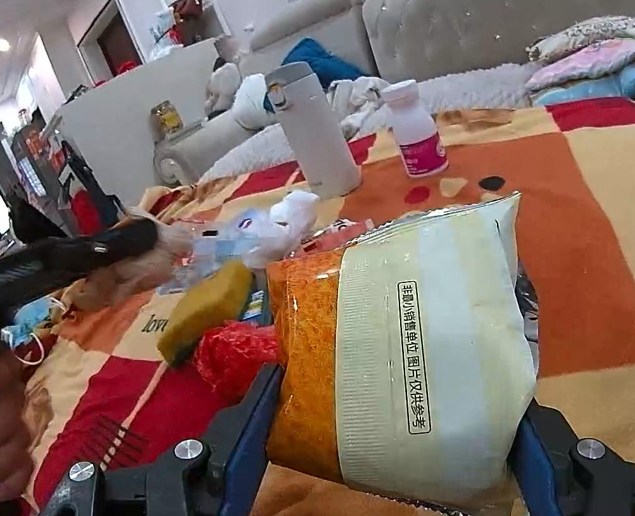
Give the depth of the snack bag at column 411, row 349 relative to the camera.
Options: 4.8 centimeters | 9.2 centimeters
9.2 centimeters

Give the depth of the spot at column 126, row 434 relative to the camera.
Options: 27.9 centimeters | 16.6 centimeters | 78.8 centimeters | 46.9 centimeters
27.9 centimeters

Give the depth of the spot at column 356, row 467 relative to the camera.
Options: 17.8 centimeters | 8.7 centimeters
8.7 centimeters

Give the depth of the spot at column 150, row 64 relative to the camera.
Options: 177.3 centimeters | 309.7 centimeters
177.3 centimeters

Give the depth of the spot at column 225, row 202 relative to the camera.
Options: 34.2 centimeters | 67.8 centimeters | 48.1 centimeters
67.8 centimeters

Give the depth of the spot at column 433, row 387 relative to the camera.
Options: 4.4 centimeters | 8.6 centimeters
8.6 centimeters

